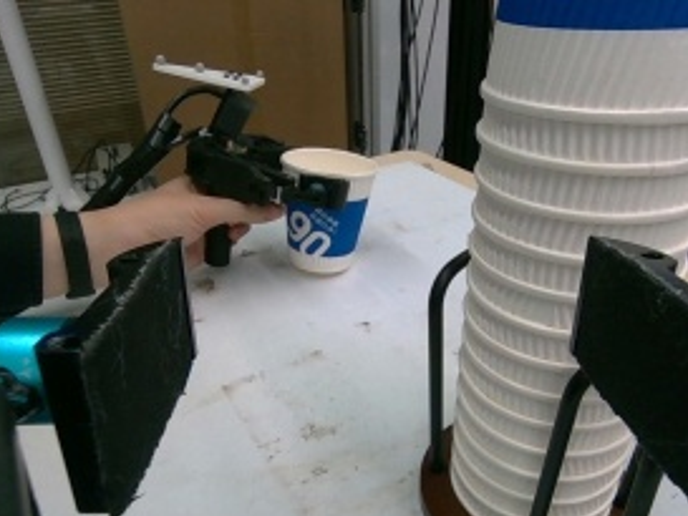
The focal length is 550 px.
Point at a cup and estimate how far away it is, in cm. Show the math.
Position in the image: (323, 227)
Opposite edges: (288, 211), (364, 211)
Apparent size = 364 - 288 = 76 px
Real size ≈ 6.4 cm
Distance from the camera = focal length × real size / apparent size = 550 × 6.4 / 76 = 46.3 cm
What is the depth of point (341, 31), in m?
1.930
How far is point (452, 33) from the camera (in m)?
1.429
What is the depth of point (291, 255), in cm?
48.7
